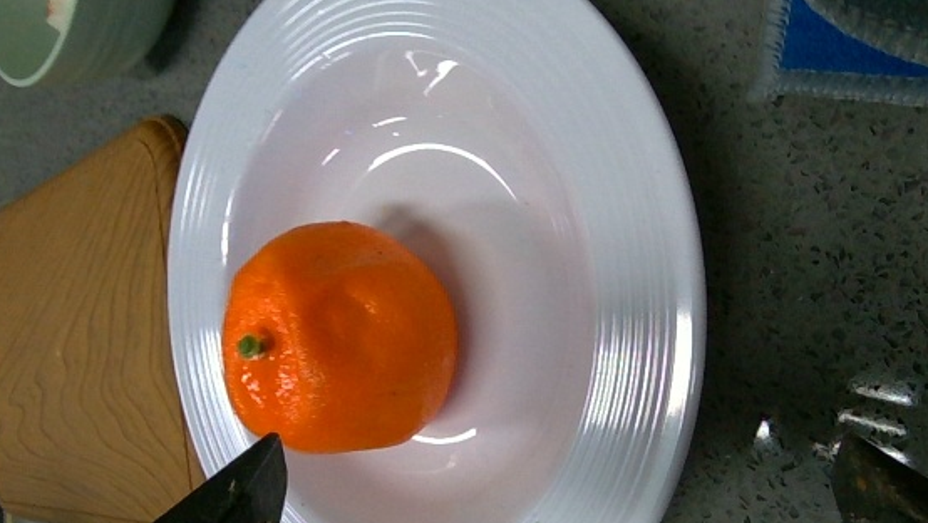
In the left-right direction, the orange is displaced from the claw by 49 mm left.
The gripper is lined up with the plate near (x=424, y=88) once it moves 29 mm left and 23 mm up.
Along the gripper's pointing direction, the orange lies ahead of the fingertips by 76 mm.
